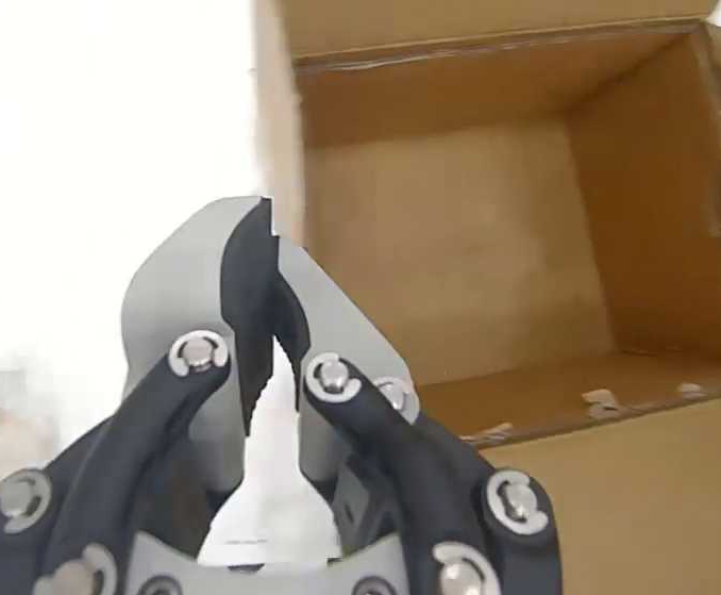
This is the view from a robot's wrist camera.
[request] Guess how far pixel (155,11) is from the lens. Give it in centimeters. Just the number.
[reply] 42.4
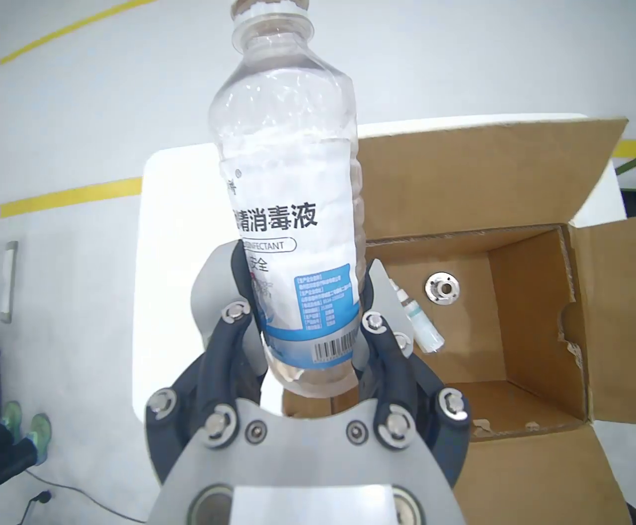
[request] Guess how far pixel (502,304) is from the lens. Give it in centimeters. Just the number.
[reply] 39.3
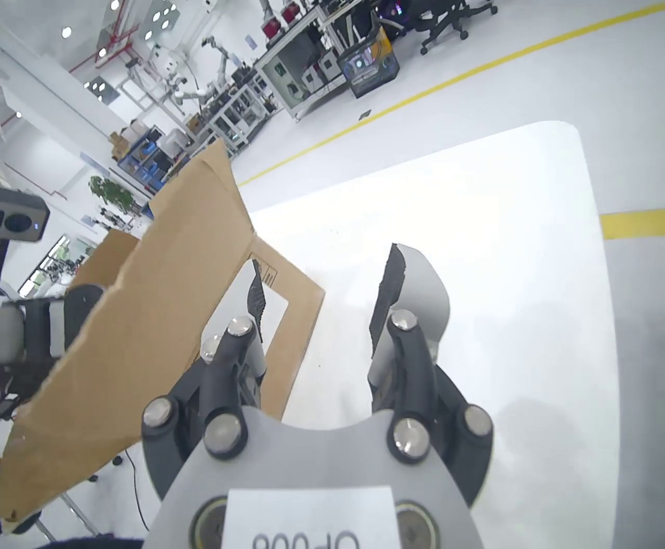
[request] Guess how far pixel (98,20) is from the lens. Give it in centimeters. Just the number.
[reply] 466.9
